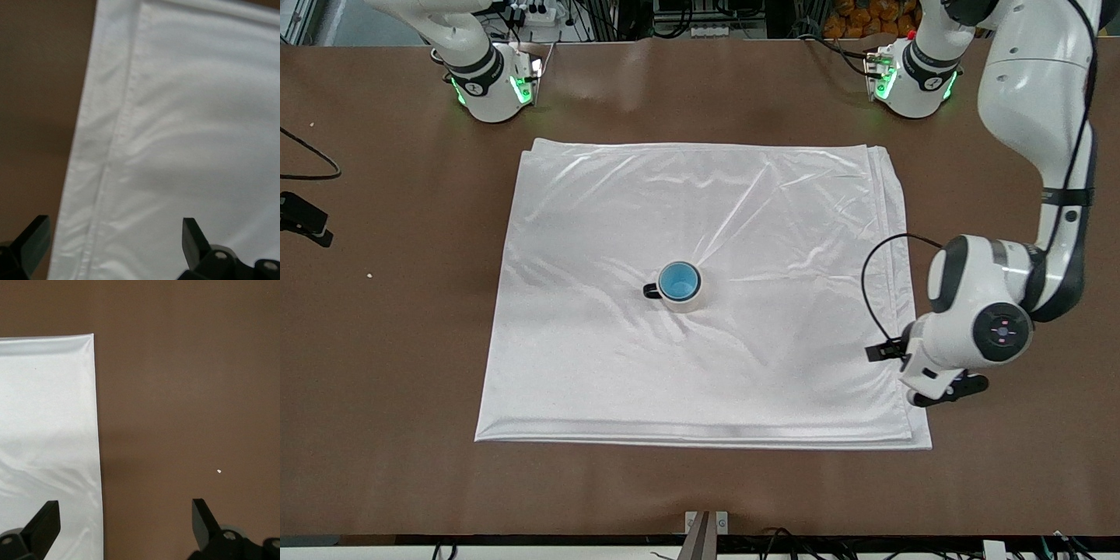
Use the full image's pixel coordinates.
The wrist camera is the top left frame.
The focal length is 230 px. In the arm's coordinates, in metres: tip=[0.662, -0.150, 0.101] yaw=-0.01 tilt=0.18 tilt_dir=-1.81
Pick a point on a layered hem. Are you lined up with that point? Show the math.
Layered hem: pixel (90, 153)
Going straight down, the gripper lands at: (125, 173)
Gap right in the picture ≈ -0.039 m
Gap up in the picture ≈ 0.025 m
Picture right, in the arm's axes = (cos(yaw), sin(yaw)) = (cos(-0.01), sin(-0.01)) = (1.000, -0.010)
Picture up, in the arm's axes = (-sin(yaw), cos(yaw)) = (0.010, 1.000)
Move = gap right × picture right + gap up × picture up = -0.039 × (1.000, -0.010) + 0.025 × (0.010, 1.000) = (-0.039, 0.025) m
Target = tip + move = (0.662, -0.150) + (-0.039, 0.025) = (0.623, -0.125) m
Length of the move = √((-0.039)² + 0.025²) = 0.046 m
Lined up (within 0.02 m)? 0.046 ≥ 0.02, so no
